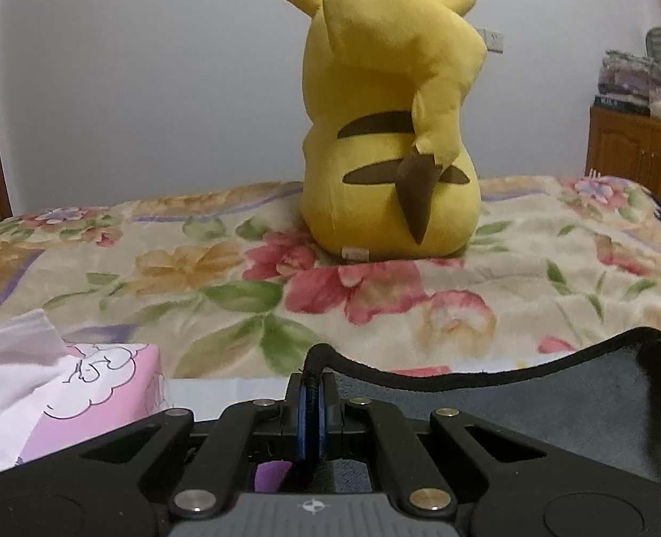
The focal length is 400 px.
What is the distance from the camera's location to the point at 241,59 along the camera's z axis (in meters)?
1.233

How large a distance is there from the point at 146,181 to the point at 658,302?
1533 mm

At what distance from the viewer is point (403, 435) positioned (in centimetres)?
8.2

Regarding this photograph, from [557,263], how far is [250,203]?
0.478 m

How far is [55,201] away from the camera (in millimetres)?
1330

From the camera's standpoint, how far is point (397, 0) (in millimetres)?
350

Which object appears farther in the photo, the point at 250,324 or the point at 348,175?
the point at 348,175

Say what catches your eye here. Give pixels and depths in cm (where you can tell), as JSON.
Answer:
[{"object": "wooden cabinet", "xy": [659, 162]}, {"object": "floral blanket", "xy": [258, 269], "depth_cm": 46.4}, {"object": "pink tissue box", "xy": [98, 391], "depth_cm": 15.7}, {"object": "yellow plush toy", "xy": [392, 124], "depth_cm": 42.6}]

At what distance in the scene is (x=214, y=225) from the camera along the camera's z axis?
58.5cm

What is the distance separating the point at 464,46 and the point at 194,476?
1.478ft

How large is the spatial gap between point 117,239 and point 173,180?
934mm

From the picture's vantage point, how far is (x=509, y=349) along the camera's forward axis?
0.318 m

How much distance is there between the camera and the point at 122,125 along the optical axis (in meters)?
1.258

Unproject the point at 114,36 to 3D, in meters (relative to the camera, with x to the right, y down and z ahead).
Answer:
(-0.765, -0.855, 1.102)

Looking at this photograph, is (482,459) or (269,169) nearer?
(482,459)

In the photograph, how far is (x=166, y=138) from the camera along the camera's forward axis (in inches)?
51.61

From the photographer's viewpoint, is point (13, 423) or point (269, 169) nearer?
point (13, 423)

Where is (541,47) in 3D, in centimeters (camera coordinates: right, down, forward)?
(88.4, -93.4, 130.2)
